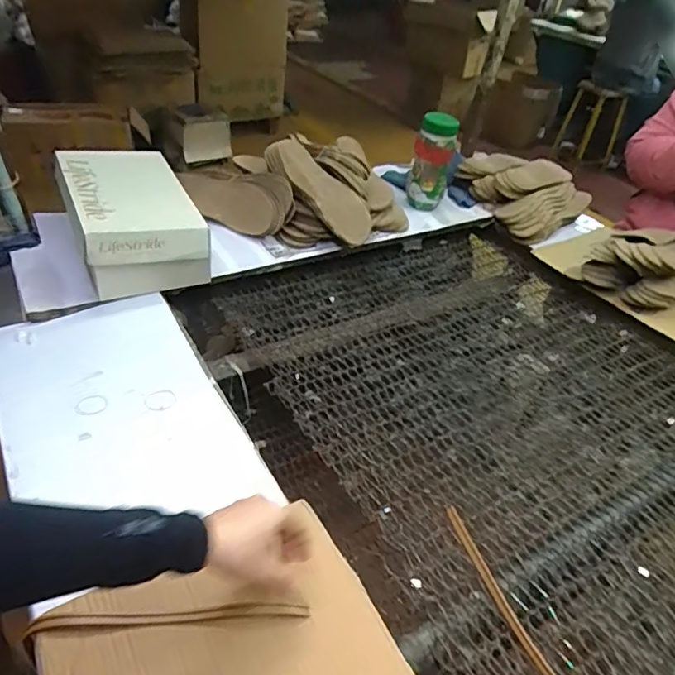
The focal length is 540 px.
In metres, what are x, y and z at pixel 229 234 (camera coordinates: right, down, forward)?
(-0.206, -0.196, 1.023)

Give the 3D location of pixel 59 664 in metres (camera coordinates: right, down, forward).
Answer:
(-0.244, 0.287, 0.471)

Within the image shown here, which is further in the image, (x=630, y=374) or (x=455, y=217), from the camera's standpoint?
(x=455, y=217)

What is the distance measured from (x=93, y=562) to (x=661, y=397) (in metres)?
0.864

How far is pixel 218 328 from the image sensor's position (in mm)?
1036

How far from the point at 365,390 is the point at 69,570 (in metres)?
0.532

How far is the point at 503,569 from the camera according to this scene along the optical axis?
0.617m

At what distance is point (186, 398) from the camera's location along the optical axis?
0.732 meters

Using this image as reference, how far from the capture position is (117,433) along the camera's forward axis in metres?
0.682

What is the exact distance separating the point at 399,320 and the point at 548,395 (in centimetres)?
29.7

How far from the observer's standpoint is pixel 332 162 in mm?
1076

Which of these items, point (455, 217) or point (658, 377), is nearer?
point (658, 377)

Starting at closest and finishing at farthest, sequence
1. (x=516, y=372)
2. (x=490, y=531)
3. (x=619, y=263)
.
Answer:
(x=490, y=531), (x=516, y=372), (x=619, y=263)

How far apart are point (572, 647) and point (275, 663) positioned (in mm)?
309

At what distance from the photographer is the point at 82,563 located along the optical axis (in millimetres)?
370

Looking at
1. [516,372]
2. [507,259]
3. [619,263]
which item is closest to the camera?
[516,372]

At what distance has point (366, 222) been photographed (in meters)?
1.048

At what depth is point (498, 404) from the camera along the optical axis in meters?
0.836

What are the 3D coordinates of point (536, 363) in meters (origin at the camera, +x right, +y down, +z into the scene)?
(0.346, 0.045, 0.932)

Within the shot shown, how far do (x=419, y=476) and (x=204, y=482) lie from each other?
0.924 feet

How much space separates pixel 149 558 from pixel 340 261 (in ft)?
2.621

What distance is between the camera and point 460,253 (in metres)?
1.205
